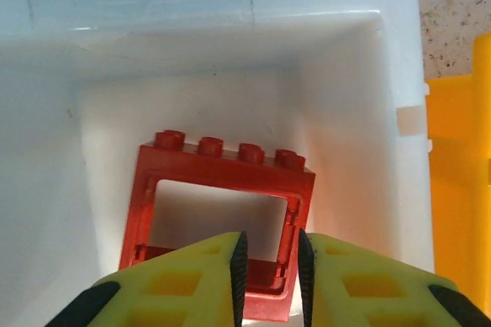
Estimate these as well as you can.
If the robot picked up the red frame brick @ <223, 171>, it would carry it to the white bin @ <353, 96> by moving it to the right in the frame.
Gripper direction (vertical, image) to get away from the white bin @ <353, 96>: down.
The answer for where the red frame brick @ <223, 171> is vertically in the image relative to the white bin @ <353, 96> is down.
